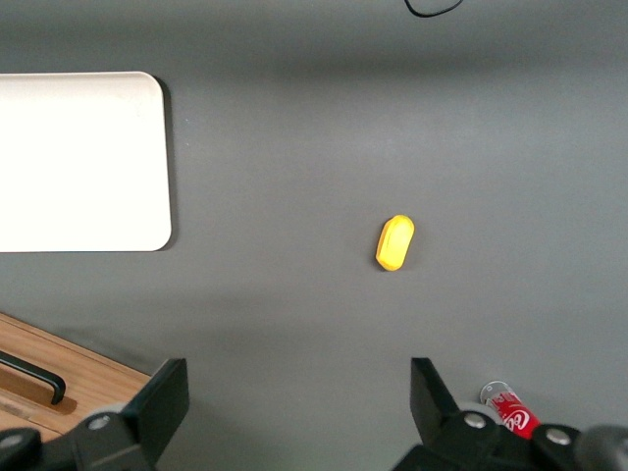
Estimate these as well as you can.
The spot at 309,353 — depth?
Approximately 61.2 cm.
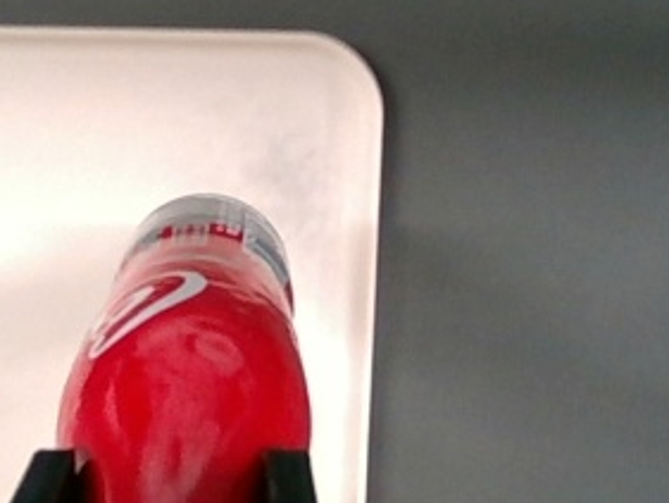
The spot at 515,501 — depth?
Approximately 42.0 cm.
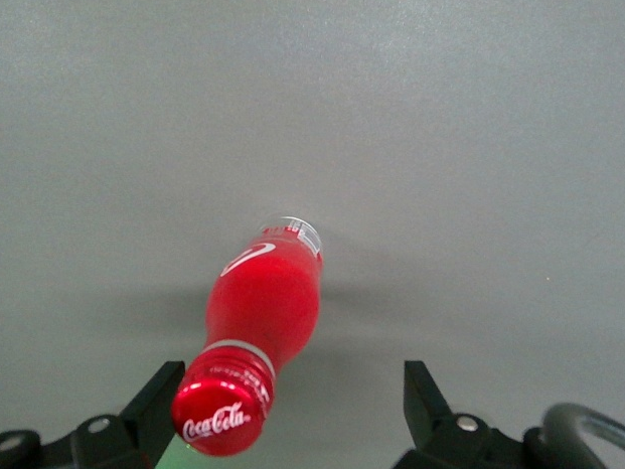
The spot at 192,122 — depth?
Approximately 26.9 cm.
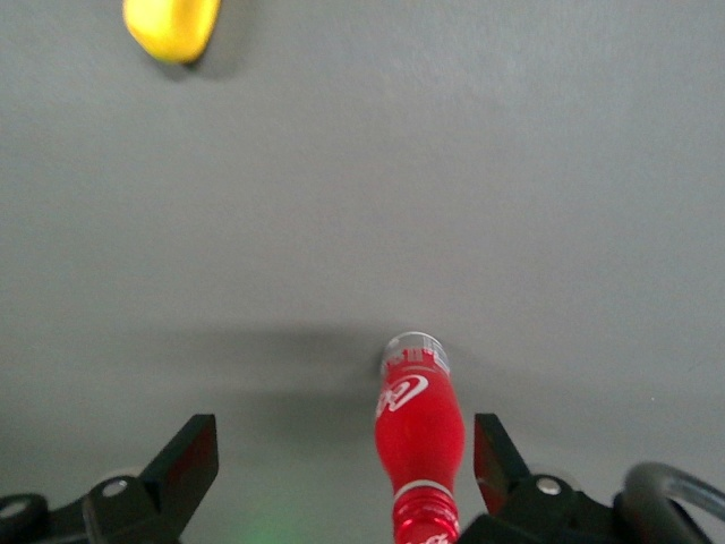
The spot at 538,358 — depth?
Approximately 35.1 cm.
